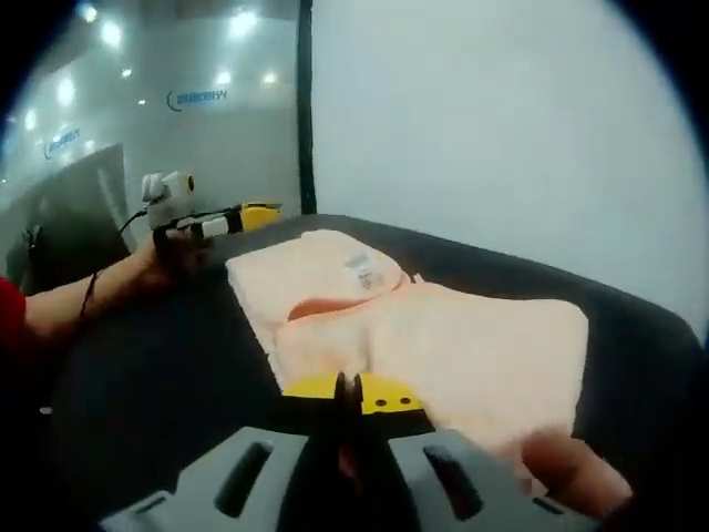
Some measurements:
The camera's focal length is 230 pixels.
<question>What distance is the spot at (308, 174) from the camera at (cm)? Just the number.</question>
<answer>91.7</answer>
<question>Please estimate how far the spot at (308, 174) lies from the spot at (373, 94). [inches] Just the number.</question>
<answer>18.5</answer>
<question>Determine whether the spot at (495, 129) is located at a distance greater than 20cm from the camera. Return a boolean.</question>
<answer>True</answer>
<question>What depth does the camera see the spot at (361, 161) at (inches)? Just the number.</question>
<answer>25.9</answer>
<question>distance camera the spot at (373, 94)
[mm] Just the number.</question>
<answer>531</answer>
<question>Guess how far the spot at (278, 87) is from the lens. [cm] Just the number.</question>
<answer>73.7</answer>
